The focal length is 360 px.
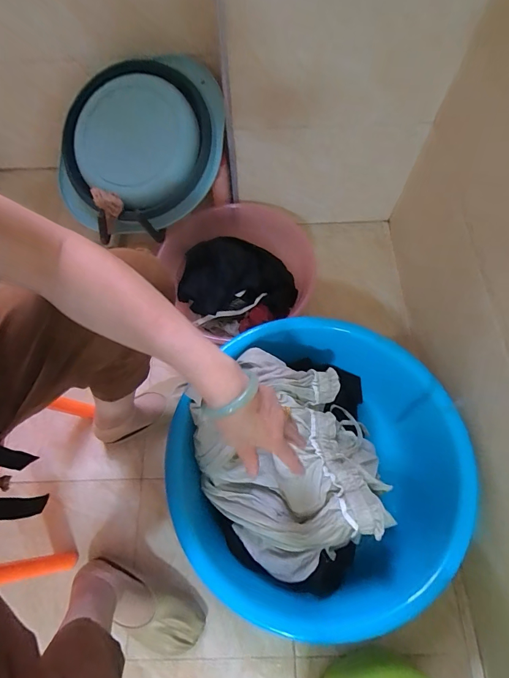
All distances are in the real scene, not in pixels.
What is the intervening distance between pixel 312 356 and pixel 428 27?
1.943 feet

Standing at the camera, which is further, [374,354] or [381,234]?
[381,234]

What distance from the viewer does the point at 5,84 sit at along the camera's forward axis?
0.812 meters

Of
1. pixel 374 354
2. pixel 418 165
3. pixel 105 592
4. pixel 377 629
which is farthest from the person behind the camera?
pixel 418 165

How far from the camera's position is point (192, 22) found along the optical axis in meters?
0.653

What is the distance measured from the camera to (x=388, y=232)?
3.124 feet

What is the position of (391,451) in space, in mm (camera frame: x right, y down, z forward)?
(284, 234, 738)

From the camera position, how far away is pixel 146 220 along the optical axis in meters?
0.762

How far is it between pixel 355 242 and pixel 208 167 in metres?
0.418

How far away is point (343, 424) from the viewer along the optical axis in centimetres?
68.4

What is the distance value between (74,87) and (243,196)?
0.442 metres

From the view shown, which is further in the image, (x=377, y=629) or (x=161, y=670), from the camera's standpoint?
(x=161, y=670)

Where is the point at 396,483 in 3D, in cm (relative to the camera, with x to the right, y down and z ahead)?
(28.5, 28.9, 71.6)

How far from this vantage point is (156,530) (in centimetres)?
69.9

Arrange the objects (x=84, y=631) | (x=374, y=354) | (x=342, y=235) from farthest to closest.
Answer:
(x=342, y=235)
(x=374, y=354)
(x=84, y=631)

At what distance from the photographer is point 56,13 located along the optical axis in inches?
27.94

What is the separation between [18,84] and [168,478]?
918 millimetres

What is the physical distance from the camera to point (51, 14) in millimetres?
713

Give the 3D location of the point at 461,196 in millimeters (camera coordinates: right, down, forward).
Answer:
(438, -301, 759)

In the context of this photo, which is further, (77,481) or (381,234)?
(381,234)

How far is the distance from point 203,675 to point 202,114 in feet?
3.470

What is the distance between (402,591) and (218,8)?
3.188 feet

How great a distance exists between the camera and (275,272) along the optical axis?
805 mm
